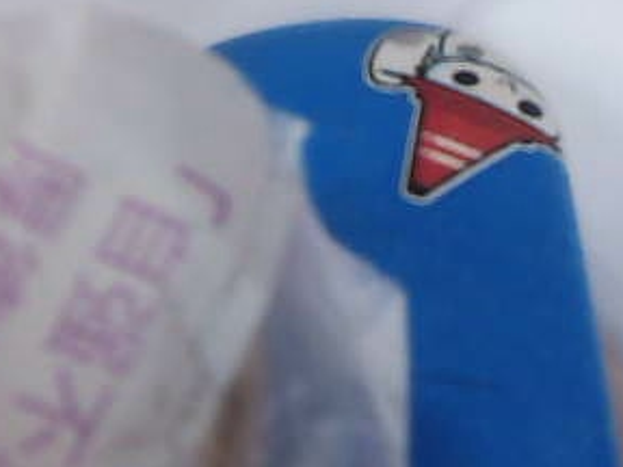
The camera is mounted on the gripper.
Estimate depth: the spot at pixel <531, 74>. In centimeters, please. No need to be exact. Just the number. 14
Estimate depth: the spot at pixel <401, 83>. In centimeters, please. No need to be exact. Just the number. 11
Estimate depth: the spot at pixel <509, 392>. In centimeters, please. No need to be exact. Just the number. 9
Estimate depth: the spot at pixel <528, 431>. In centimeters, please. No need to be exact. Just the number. 9
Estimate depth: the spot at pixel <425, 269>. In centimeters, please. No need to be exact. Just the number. 10
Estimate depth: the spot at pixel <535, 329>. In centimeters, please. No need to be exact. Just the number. 9
